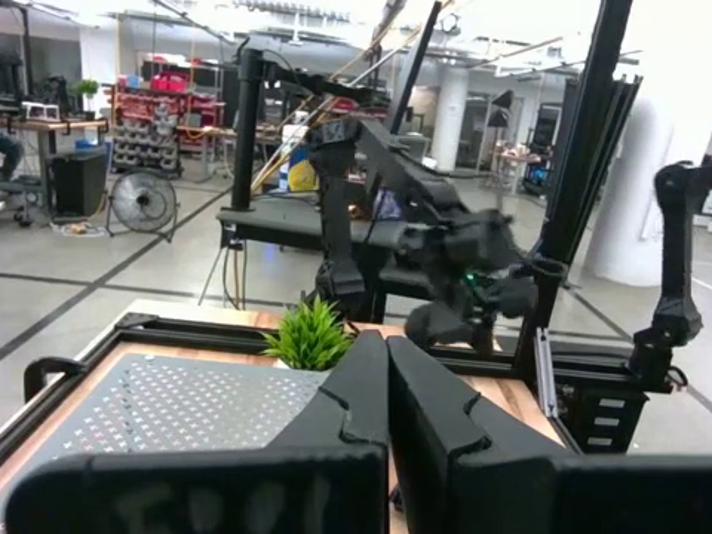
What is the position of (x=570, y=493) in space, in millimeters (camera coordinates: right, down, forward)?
(17, 18, 38)

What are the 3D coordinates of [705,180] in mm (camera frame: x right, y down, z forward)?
(503, -125, 696)

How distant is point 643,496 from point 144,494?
3.9 cm

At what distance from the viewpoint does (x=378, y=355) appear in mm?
92

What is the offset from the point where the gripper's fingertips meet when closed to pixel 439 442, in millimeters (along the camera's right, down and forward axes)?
(4, 4, -43)

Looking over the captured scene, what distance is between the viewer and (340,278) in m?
0.751

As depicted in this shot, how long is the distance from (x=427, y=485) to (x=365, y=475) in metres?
0.040

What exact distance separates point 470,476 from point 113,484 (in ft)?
0.129

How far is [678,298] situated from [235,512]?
86.3 centimetres

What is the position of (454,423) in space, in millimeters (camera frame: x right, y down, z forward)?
(14, 22, 67)

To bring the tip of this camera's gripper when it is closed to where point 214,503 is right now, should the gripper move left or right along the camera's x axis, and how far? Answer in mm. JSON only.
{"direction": "left", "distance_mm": 19}

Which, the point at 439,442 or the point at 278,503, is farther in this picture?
the point at 439,442

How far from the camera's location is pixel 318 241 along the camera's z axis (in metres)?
1.040

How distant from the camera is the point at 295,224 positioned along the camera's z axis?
1.060m

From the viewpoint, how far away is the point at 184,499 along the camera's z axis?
1.42 inches

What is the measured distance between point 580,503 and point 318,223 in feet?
3.495

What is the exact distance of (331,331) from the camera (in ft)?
2.037

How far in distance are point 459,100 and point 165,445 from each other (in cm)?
389.8

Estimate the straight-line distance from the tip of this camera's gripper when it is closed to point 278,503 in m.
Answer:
0.074

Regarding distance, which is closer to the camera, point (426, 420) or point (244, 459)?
point (244, 459)

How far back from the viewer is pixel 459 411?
0.070 meters

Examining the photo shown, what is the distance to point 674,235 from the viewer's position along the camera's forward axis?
0.748m

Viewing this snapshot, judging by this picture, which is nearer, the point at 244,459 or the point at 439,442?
the point at 244,459

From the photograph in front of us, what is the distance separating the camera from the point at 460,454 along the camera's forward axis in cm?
6.0
